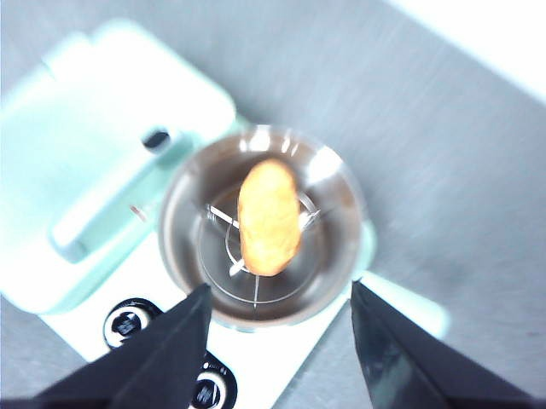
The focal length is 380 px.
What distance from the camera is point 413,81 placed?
50.3 centimetres

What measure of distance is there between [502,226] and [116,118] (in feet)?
1.426

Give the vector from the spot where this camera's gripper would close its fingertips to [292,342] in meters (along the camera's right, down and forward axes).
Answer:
(0.010, 0.095, 0.219)

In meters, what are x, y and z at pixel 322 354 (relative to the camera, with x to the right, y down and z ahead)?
(0.044, 0.155, 0.394)

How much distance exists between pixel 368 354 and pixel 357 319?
11 mm

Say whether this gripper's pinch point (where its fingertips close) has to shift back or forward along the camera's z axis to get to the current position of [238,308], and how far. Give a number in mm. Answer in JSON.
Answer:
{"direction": "forward", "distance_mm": 158}

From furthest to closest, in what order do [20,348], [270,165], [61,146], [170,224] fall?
1. [20,348]
2. [61,146]
3. [270,165]
4. [170,224]

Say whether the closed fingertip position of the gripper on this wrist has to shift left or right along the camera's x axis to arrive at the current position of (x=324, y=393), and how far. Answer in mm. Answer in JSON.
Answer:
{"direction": "right", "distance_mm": 43}

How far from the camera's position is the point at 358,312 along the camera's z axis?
10.8 cm

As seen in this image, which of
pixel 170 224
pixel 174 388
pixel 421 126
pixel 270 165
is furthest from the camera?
pixel 421 126

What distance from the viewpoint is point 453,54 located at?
20.42 inches

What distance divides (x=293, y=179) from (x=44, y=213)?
0.209 metres

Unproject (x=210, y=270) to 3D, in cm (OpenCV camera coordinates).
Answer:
(-5.5, 5.3, 30.4)

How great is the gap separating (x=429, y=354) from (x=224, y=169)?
0.252 m

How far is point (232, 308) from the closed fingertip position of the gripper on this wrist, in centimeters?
16.5

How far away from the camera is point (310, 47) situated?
0.505 metres

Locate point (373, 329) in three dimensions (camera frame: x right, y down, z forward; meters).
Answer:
(0.023, 0.032, 0.097)

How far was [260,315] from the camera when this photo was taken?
0.903 ft

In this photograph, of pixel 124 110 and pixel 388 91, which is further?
pixel 388 91

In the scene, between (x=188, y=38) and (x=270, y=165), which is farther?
(x=188, y=38)

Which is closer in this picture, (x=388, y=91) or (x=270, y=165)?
(x=270, y=165)

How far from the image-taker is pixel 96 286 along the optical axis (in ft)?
1.108

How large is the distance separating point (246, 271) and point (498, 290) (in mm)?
296

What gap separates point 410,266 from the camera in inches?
16.92

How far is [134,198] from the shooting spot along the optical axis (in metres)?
0.327

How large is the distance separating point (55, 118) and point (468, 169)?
45.3 cm

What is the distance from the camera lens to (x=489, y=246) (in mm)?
444
